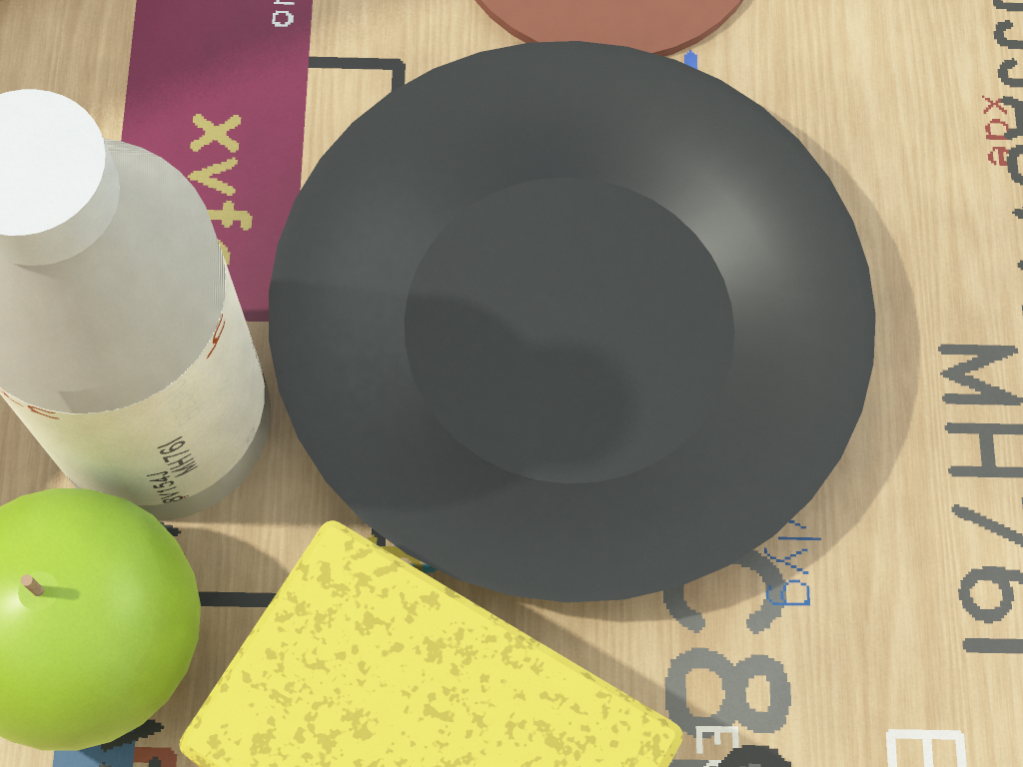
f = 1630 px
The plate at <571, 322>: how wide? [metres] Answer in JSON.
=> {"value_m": 0.157}
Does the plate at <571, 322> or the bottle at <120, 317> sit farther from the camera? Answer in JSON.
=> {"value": "plate"}
